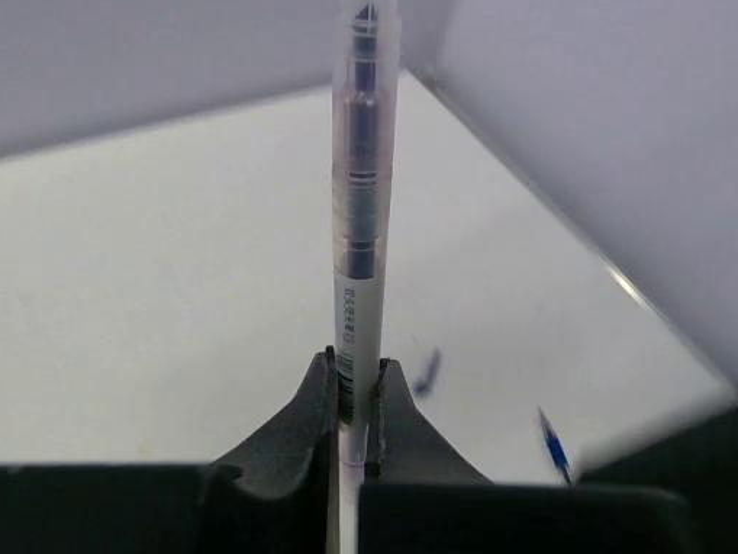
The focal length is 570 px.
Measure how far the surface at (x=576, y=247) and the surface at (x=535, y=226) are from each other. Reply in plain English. The surface at (x=535, y=226) lies at a distance from the surface at (x=576, y=247) of about 5.3 centimeters.
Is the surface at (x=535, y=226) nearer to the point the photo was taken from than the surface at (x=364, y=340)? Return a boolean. false
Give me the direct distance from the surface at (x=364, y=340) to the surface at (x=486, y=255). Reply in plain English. The straight-line distance between the surface at (x=364, y=340) and the surface at (x=486, y=255) is 49.7 centimeters.
